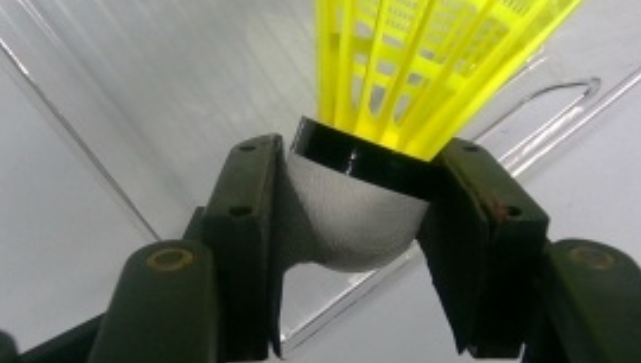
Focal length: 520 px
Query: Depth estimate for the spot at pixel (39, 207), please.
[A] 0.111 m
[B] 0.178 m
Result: [B]
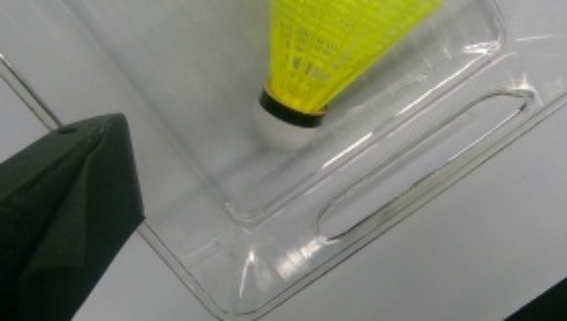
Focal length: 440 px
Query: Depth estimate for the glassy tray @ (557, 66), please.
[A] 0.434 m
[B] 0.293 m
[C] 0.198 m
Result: [C]
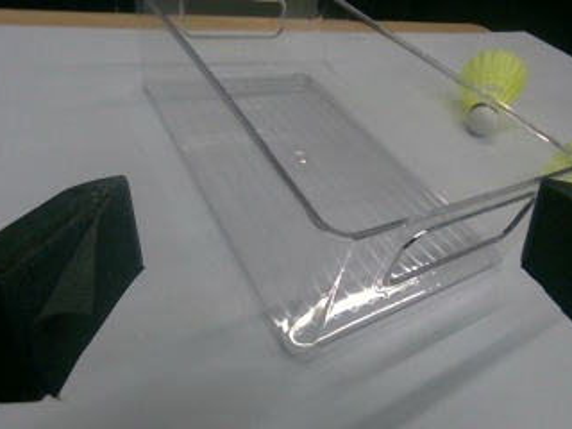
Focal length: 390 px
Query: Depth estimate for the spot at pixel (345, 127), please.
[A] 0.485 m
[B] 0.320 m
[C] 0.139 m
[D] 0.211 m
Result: [B]
